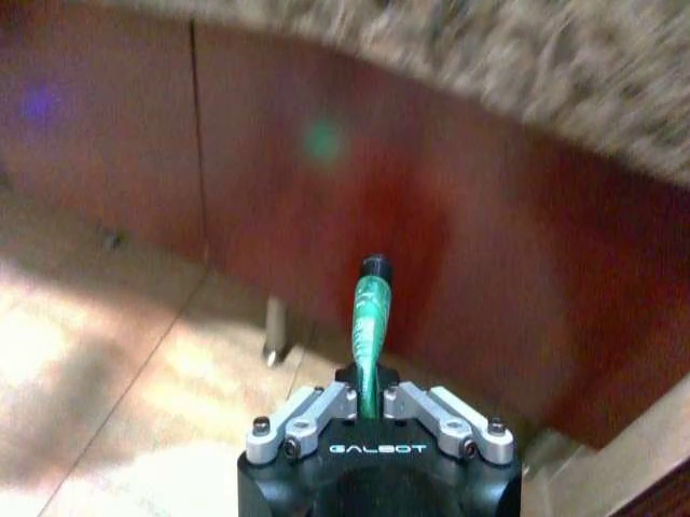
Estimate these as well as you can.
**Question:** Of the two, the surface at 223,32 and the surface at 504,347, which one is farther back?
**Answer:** the surface at 504,347

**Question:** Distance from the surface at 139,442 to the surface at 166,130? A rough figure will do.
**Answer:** 44 centimetres

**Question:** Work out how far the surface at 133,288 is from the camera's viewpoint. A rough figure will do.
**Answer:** 84 centimetres

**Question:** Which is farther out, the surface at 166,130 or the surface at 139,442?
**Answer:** the surface at 139,442

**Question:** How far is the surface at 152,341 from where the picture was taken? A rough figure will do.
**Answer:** 78 centimetres

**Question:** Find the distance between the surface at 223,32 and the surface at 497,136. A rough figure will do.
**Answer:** 36 centimetres

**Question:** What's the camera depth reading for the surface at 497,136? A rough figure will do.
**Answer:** 42 centimetres

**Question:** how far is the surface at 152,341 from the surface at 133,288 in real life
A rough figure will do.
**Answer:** 14 centimetres

